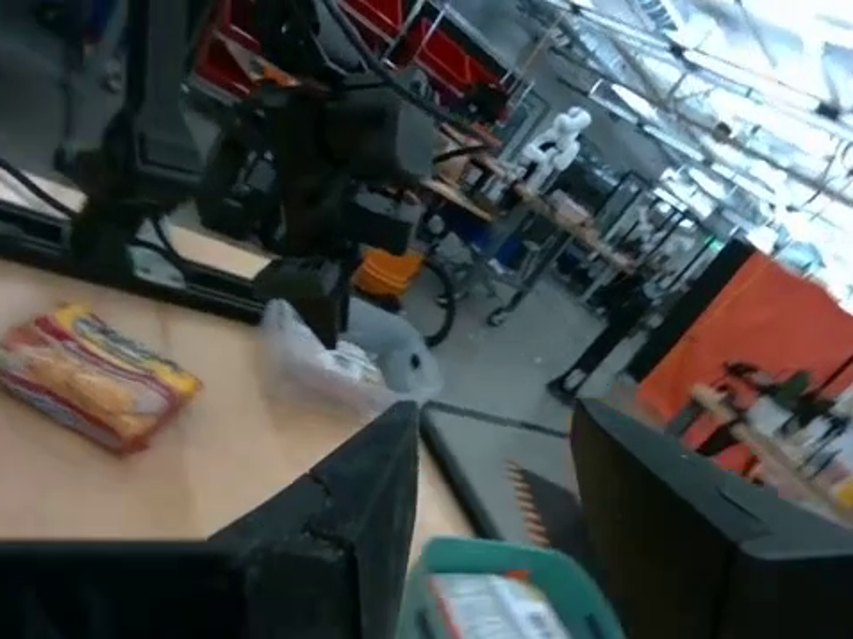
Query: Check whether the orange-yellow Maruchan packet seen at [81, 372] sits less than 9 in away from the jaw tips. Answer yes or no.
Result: no
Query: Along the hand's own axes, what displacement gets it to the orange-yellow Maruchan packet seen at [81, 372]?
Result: 10.5 in to the left, then 4.8 in down, then 10.9 in forward
